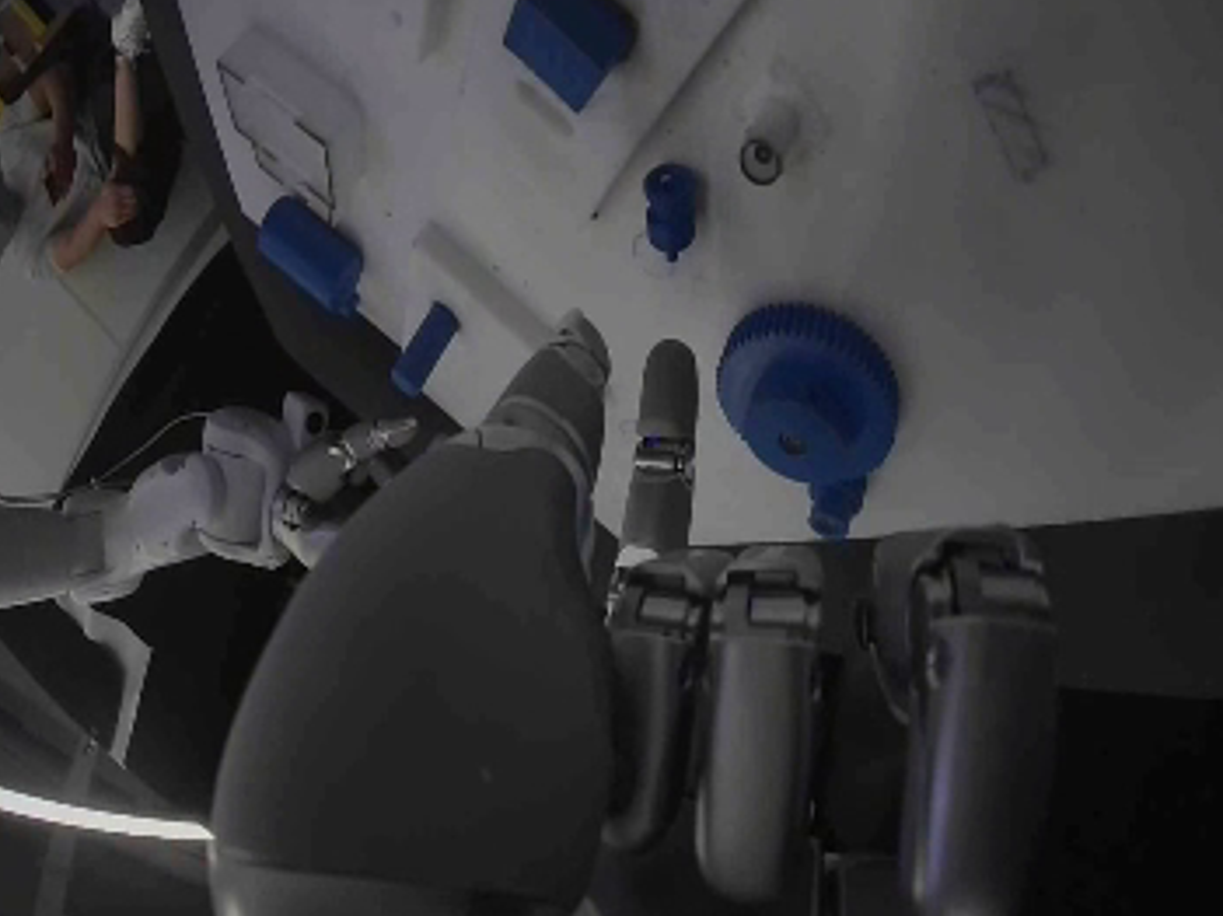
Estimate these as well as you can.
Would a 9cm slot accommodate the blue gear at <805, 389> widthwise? yes
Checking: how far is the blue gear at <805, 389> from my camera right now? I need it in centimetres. I'd estimate 12.5cm.
